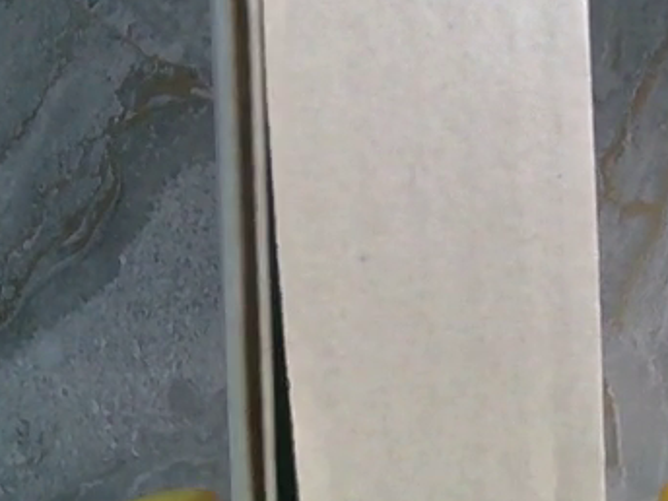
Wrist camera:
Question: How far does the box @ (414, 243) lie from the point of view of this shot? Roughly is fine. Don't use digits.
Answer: Six centimetres

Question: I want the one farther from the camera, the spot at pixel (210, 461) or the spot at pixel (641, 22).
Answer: The spot at pixel (210, 461)

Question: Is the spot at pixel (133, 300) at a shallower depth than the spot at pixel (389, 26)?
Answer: No

